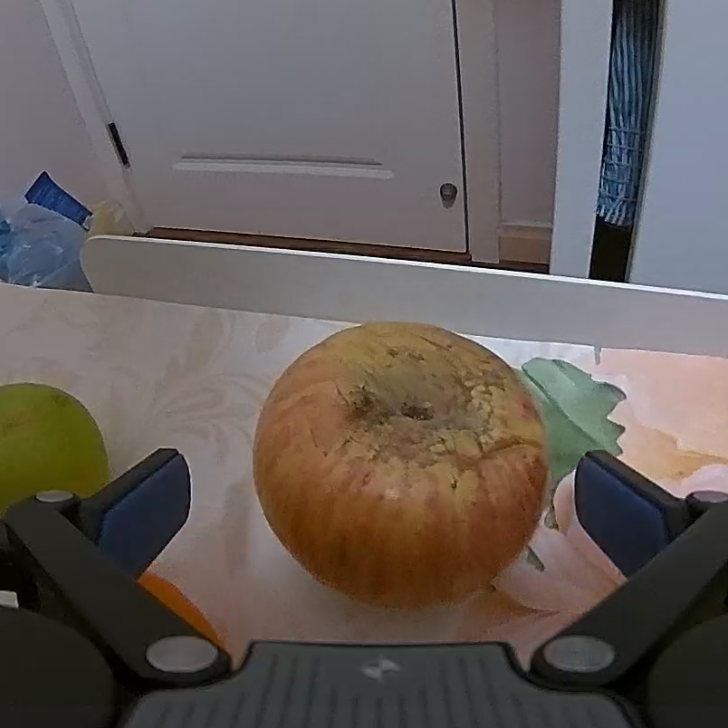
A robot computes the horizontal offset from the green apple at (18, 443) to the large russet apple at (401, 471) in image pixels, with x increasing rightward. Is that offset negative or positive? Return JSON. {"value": "positive"}
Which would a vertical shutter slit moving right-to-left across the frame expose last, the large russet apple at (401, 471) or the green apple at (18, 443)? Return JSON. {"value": "the green apple"}
